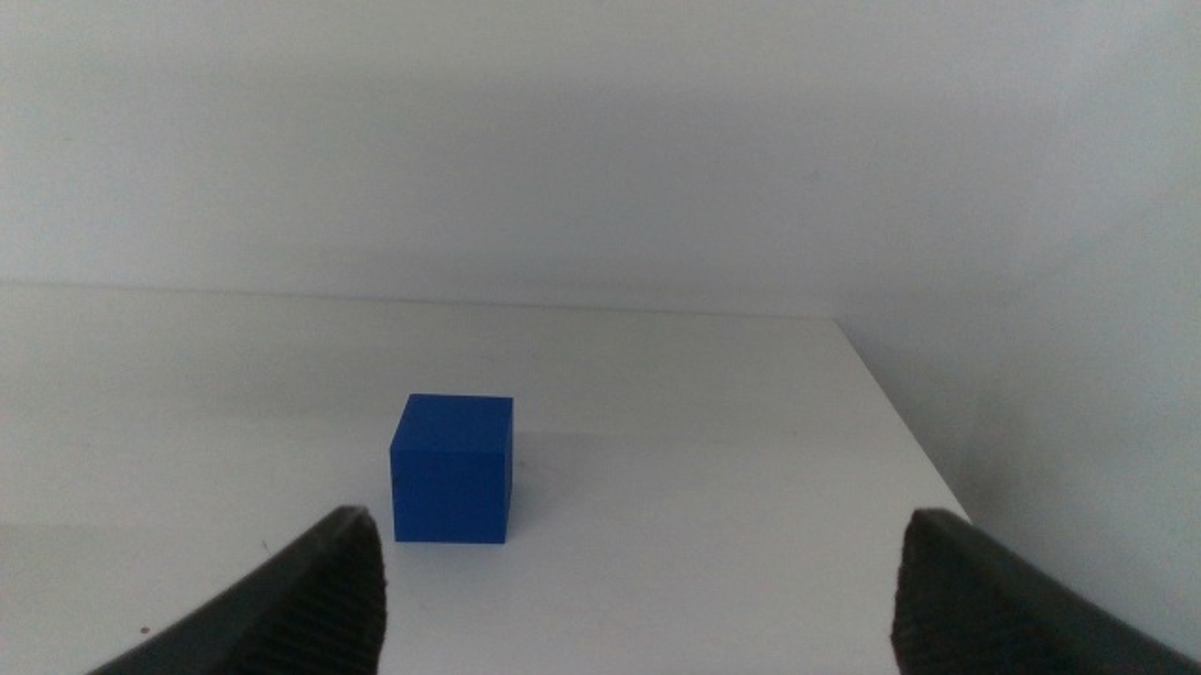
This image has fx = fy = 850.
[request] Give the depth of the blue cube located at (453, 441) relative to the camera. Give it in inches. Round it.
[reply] 15 in
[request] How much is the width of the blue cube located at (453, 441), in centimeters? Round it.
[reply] 5 cm
